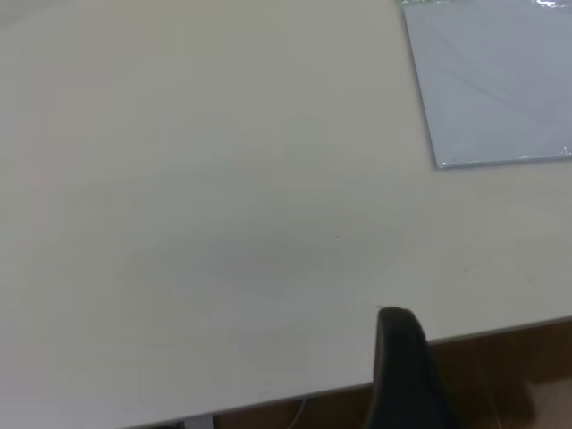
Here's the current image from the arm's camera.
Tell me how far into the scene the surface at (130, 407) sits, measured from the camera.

44.9 centimetres.

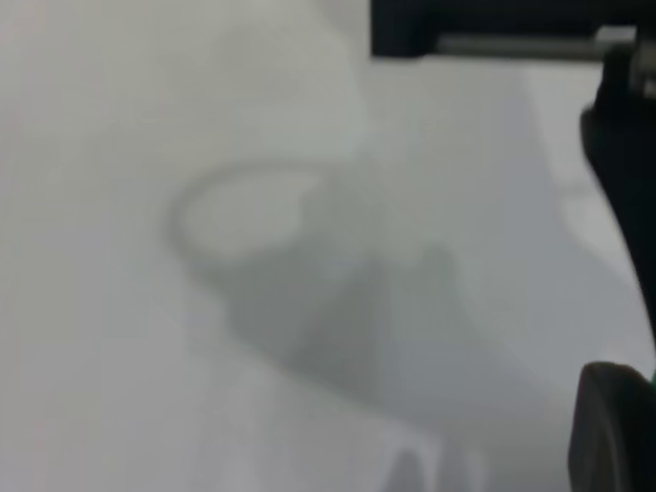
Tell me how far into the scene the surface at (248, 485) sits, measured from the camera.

21.5 centimetres.

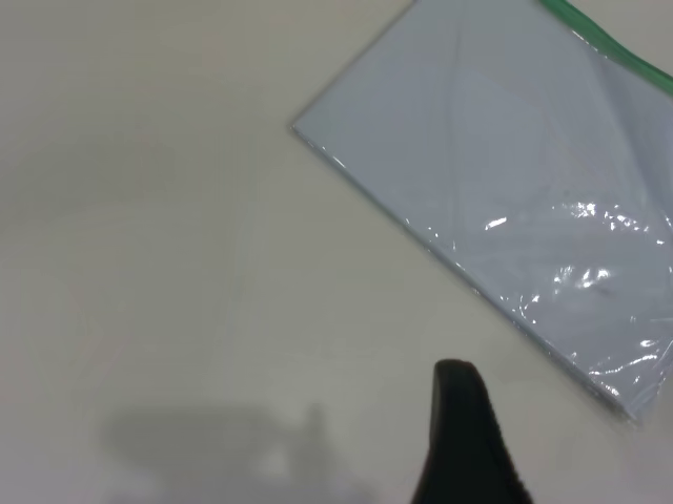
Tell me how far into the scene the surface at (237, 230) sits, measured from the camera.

43.8 centimetres.

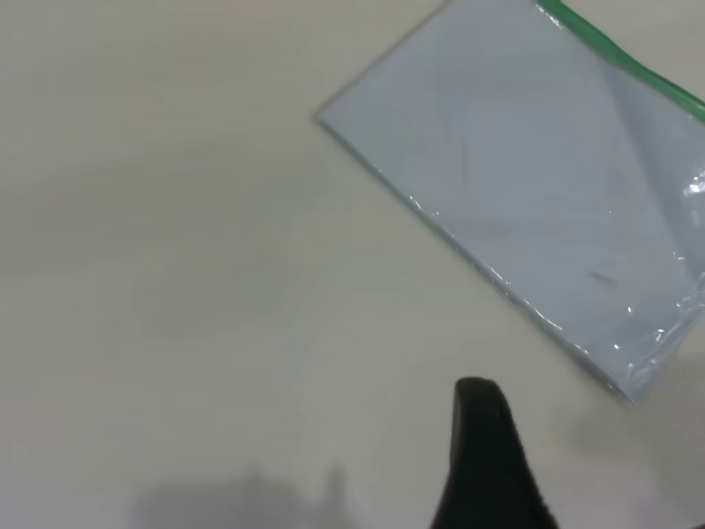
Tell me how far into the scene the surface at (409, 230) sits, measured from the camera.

50.8 centimetres.

